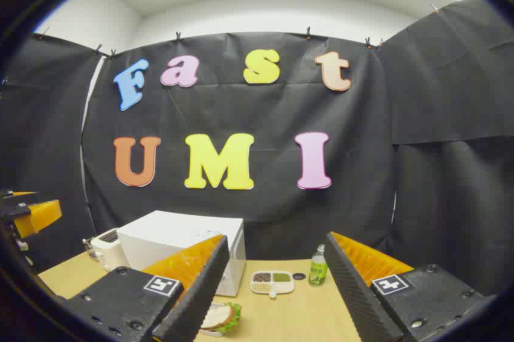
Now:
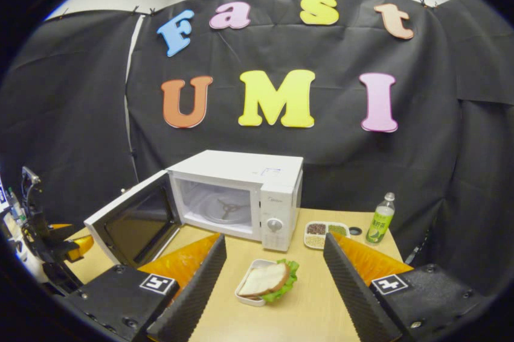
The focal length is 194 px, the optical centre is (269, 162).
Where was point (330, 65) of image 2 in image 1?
[268, 126]
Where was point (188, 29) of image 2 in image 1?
[141, 82]
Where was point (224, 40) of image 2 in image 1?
[172, 98]
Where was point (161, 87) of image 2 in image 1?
[113, 142]
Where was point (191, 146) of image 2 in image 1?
[143, 204]
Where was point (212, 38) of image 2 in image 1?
[161, 96]
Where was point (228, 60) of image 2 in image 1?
[175, 120]
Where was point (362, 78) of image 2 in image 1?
[297, 138]
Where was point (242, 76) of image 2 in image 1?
[187, 140]
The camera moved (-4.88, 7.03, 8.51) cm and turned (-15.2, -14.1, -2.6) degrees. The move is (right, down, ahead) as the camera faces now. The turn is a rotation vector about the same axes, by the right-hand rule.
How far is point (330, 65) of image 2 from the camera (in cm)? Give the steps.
Same point in image 1: (268, 126)
Lens distortion: too large to triangulate
Estimated depth ≈ 75.7 cm
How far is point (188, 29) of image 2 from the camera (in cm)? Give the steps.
Same point in image 1: (141, 82)
Lens distortion: too large to triangulate
Estimated depth ≈ 80.7 cm
